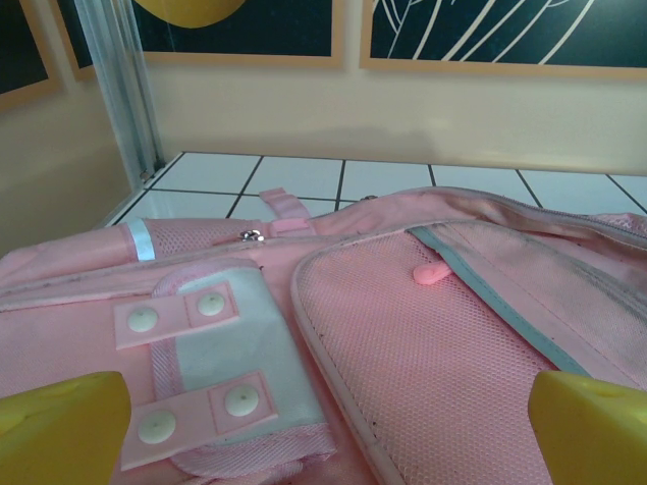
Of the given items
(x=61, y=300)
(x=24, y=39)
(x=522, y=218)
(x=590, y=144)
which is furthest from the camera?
(x=590, y=144)

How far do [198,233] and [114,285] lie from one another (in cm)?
7.1

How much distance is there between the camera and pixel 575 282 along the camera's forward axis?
210 mm

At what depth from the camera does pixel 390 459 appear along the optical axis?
0.142m

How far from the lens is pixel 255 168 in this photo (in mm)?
464

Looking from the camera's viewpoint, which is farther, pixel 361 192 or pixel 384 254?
pixel 361 192

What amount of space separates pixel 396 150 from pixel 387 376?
0.355m

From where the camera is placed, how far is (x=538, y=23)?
39.4 cm

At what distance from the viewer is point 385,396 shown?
0.532 ft

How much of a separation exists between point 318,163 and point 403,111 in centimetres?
11.3

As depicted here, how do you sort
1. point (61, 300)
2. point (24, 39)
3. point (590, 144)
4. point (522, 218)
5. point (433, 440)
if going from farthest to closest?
point (590, 144) > point (24, 39) > point (522, 218) > point (61, 300) > point (433, 440)

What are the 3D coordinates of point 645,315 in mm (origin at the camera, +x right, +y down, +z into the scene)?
(151, 34, 187)

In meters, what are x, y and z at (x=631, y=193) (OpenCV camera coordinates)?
(0.324, -0.052, 0.423)

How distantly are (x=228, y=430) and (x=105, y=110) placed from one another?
1.370 ft

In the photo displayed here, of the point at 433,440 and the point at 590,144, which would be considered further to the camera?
the point at 590,144

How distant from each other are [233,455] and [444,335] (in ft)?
0.344

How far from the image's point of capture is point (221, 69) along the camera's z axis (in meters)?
0.454

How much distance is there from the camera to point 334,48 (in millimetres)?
428

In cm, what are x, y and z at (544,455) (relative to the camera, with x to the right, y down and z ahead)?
(5.0, 4.8, 9.0)

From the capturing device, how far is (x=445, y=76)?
1.409 feet

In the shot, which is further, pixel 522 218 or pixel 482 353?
pixel 522 218

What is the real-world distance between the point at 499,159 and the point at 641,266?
268 millimetres

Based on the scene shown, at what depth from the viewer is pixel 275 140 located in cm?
49.0
